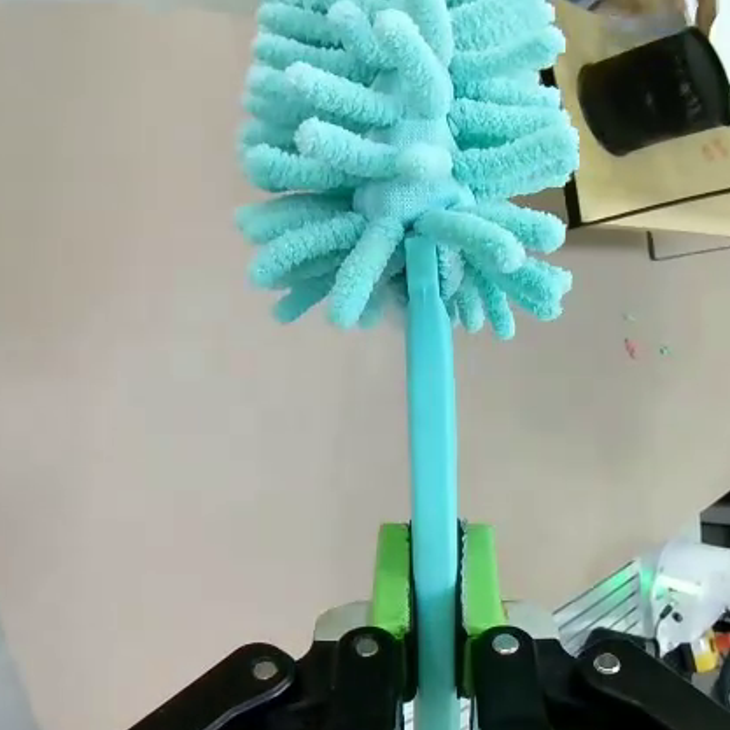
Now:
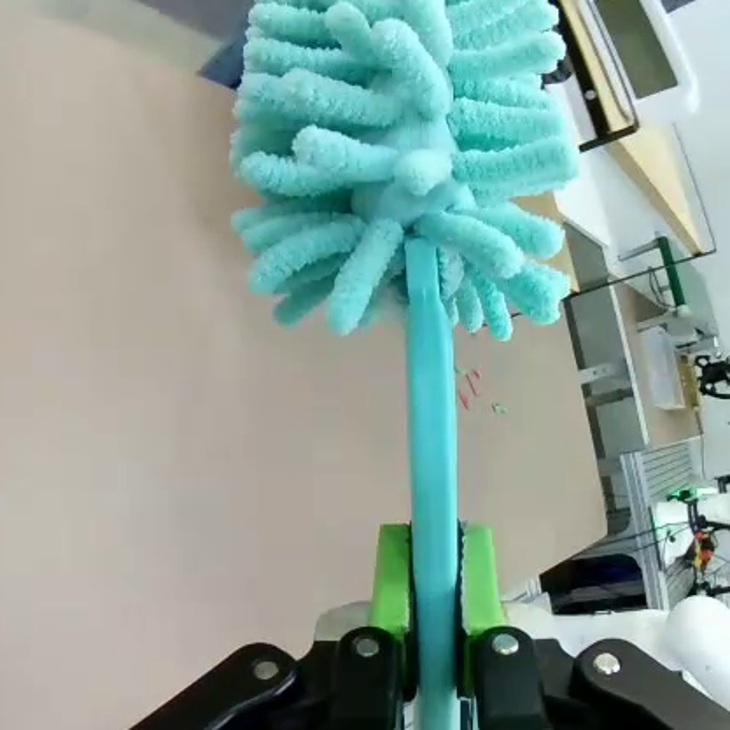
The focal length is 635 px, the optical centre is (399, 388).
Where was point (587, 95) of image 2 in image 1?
out of view
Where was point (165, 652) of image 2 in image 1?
hidden
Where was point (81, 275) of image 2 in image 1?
[216, 310]
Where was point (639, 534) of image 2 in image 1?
out of view
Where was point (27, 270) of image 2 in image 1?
[155, 320]
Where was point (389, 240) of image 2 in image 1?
moved
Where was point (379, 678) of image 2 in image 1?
on the gripper
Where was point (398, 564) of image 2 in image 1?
on the gripper
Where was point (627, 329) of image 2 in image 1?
out of view
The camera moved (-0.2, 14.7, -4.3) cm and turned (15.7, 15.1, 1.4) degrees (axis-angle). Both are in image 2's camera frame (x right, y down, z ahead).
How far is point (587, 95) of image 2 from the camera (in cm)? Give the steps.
Match in image 1: out of view, so can't triangulate
Depth ≈ 42.2 cm
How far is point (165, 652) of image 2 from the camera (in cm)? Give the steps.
Match in image 1: hidden, so can't triangulate
Depth ≈ 41.0 cm
